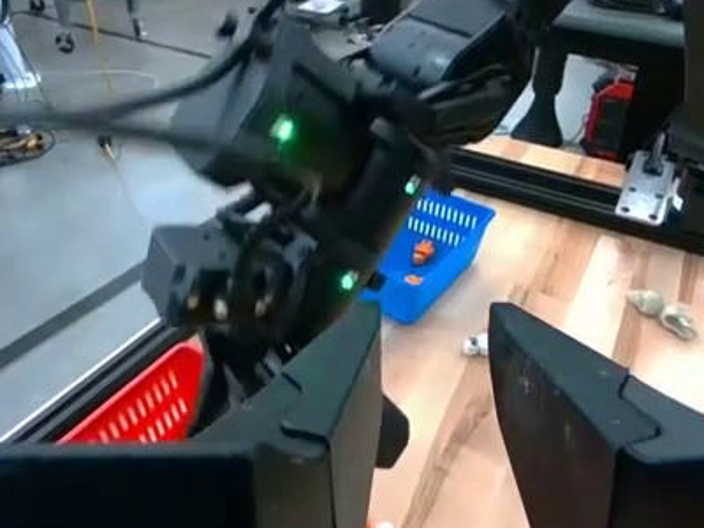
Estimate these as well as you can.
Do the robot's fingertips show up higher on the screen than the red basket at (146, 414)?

Yes.

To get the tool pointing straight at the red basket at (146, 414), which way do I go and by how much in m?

Shift it 0.168 metres left and 0.188 metres down.

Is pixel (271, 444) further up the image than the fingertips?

No.

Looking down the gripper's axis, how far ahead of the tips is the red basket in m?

About 0.211 metres along the axis.

